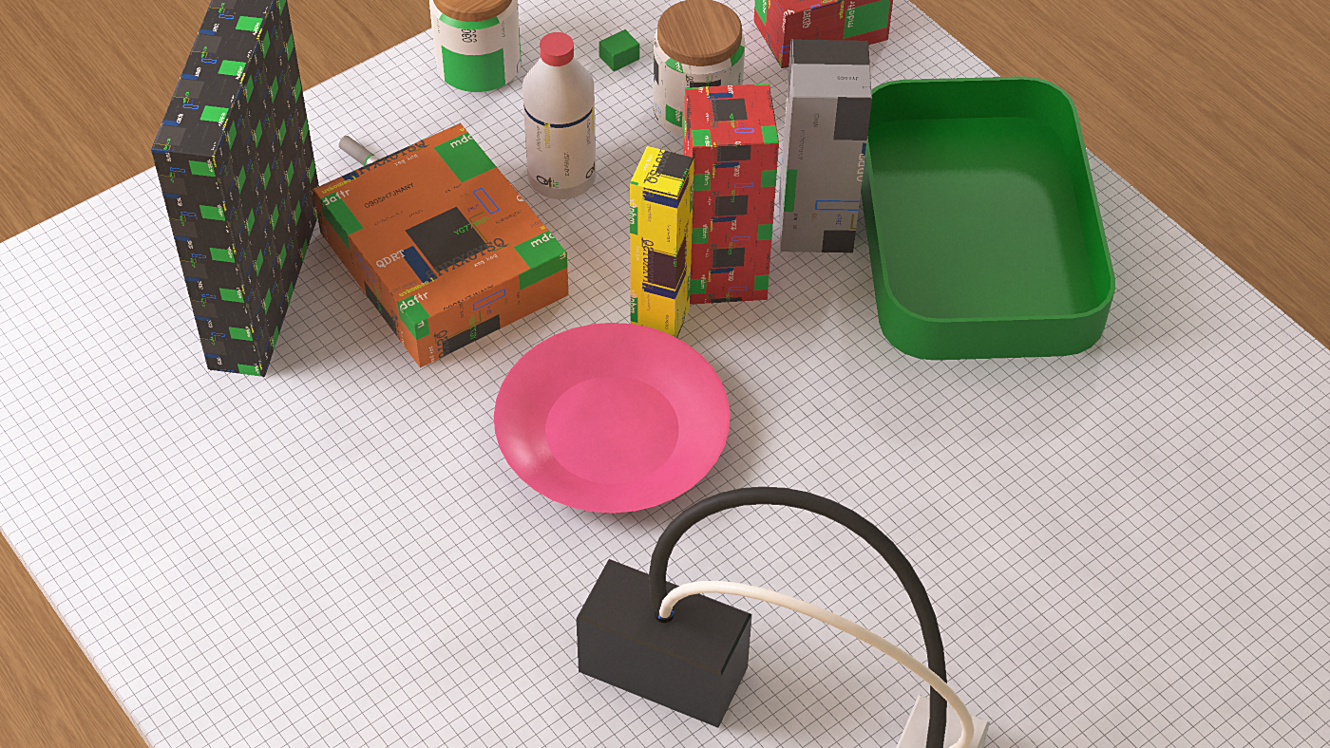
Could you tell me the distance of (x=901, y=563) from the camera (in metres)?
1.586

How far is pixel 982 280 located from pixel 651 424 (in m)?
0.343

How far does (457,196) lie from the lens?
1939mm

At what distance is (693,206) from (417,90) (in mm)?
399

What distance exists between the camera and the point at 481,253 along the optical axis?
189.8 cm

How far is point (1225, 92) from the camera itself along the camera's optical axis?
10.487 feet

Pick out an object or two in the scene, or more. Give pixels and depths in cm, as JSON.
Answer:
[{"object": "bottle", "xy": [560, 121], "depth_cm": 193.7}]

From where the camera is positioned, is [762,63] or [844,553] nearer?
[844,553]

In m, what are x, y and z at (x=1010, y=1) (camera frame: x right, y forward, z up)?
(0.529, 3.311, 0.572)

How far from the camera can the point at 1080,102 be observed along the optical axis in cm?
318.0

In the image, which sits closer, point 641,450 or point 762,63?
point 641,450

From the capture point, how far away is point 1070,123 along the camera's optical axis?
203.6cm

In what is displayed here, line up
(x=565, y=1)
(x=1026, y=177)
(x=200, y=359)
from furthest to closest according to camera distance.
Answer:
(x=565, y=1), (x=1026, y=177), (x=200, y=359)

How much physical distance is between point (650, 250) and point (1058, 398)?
383mm

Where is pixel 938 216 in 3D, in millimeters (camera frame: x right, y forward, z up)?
(254, 2008, 146)

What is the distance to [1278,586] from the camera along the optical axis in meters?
1.770

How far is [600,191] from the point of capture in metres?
2.027

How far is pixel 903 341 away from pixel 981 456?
0.421ft
